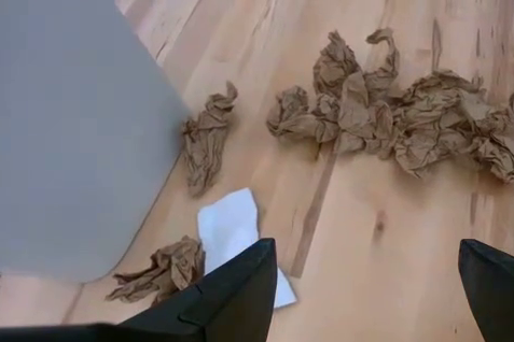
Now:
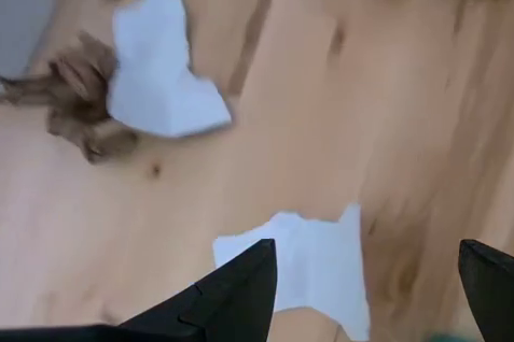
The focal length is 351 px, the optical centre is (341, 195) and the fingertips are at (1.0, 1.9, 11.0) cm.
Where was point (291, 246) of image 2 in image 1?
out of view
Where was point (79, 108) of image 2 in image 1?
[173, 291]
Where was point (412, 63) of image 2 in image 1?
[440, 248]
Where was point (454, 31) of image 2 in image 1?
[470, 222]
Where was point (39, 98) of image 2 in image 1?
[146, 289]
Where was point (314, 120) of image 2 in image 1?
[364, 298]
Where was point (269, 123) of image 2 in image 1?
[327, 300]
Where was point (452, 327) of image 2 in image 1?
out of view
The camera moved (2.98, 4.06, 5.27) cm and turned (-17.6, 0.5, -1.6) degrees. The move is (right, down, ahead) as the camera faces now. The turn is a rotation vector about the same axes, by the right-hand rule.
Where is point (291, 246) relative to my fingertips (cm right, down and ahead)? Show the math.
Match in image 1: out of view, so can't triangulate
Depth ≈ 20.4 cm
Right of the camera = (x − centre x) × depth ÷ focal length = (291 − 341) × 20.4 ÷ 351 = -2.9 cm
Down from the camera = (y − centre y) × depth ÷ focal length = (246 − 195) × 20.4 ÷ 351 = 3.0 cm
Offset = (right, down, depth) − fingertips = (-2.9, 3.0, 20.4) − (1.0, 1.9, 11.0) = (-3.9, 1.1, 9.4) cm
Between the fingers? no
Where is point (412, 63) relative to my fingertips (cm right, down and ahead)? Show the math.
Match in image 1: (440, 248)
Lens distortion: small
Corrected for the turn = (440, 248) rotated by (17.6, -0.5, 1.6) degrees = (437, 142)
Shift in y = 142 − 63 = 79 px
Pixels from centre = 142 − 195 = -53 px
Depth = (focal length × move down − pixels from centre × move ahead) ÷ shift = (351 × 4.06 − (-53) × 5.27) ÷ 79 = (1425.06 − (-279.31)) ÷ 79 = 1704.37 ÷ 79 = 21.6 cm
Right of the camera = (x − centre x) × depth ÷ focal length = (412 − 341) × 21.6 ÷ 351 = 4.4 cm
Down from the camera = (y − centre y) × depth ÷ focal length = (63 − 195) × 21.6 ÷ 351 = -8.1 cm
Offset = (right, down, depth) − fingertips = (4.4, -8.1, 21.6) − (1.0, 1.9, 11.0) = (3.4, -10.0, 10.6) cm
Between the fingers? no
